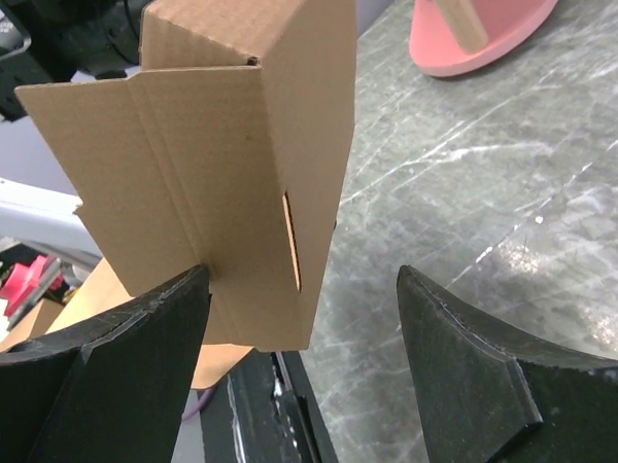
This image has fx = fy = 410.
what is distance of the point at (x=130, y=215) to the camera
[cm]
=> It's roughly 14.3 cm from the lens.
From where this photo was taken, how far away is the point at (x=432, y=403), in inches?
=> 4.1 in from the camera.
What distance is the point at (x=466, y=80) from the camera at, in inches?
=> It's about 18.4 in away.
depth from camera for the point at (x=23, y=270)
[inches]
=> Approximately 50.8 in.
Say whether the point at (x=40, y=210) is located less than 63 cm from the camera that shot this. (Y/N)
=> Y.
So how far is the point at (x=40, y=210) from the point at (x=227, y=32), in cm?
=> Somewhere around 43.7 cm.
